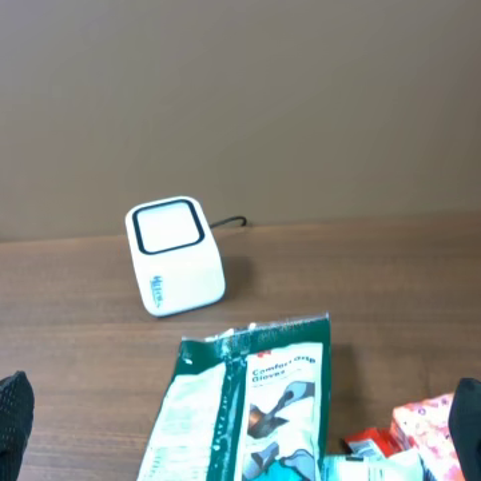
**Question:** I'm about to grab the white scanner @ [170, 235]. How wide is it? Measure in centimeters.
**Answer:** 8.7 cm or so.

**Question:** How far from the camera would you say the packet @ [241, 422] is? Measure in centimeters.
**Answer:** It's about 29.2 cm away.

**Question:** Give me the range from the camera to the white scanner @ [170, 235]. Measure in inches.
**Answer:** The camera is 18.7 in from the white scanner @ [170, 235].

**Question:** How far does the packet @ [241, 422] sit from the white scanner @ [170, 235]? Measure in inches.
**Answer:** The distance is about 9.3 in.

